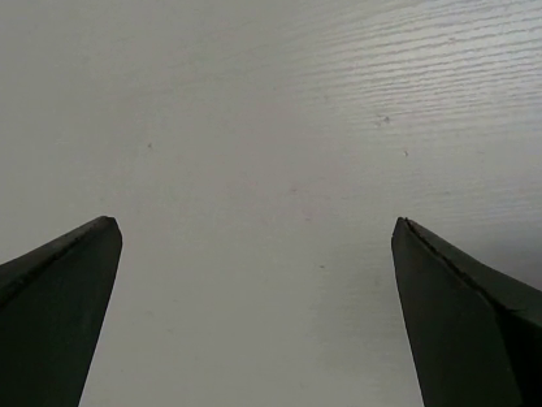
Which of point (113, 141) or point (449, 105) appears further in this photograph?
point (113, 141)

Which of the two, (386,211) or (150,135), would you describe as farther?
(150,135)

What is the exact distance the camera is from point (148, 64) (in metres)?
0.385

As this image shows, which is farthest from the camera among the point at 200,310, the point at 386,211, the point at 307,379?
the point at 200,310

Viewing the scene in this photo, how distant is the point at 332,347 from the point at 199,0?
0.255 m

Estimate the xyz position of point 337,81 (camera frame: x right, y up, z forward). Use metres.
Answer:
(0.041, 0.076, 0.311)

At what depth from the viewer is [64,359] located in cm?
11.4

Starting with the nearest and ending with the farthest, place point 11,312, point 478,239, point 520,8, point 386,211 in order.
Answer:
1. point 11,312
2. point 520,8
3. point 478,239
4. point 386,211

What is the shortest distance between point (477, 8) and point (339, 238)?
0.508 feet

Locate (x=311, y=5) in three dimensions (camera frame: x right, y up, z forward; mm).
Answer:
(25, 125, 313)

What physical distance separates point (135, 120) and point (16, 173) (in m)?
0.165

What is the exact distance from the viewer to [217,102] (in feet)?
1.172

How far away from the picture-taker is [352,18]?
301 millimetres

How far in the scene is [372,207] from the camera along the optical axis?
0.309 m

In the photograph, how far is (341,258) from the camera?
12.76 inches

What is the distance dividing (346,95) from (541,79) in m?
0.107

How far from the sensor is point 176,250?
15.48 inches

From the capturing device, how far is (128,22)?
1.283ft

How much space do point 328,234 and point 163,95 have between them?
0.165 metres

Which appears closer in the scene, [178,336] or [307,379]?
[307,379]

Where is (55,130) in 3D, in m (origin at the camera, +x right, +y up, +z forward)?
(-0.191, 0.065, 0.449)

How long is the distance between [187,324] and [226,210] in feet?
0.323

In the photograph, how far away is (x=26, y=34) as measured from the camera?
0.455 metres
